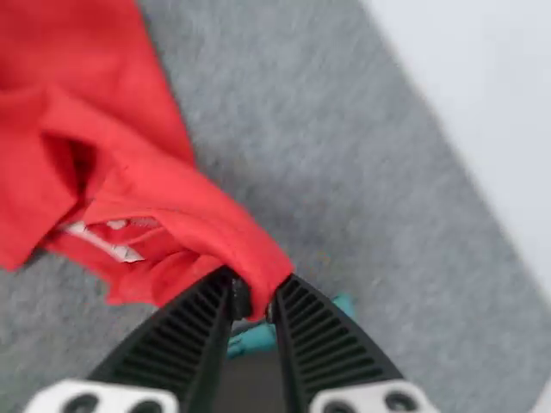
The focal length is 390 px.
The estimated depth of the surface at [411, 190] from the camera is forty-two centimetres.
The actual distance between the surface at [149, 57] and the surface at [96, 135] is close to eight centimetres.
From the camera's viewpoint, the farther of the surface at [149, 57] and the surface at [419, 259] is the surface at [419, 259].
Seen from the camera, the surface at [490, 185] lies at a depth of forty-six centimetres.
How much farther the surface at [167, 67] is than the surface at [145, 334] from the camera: twenty-one centimetres.
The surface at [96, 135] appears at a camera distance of twenty-three centimetres.
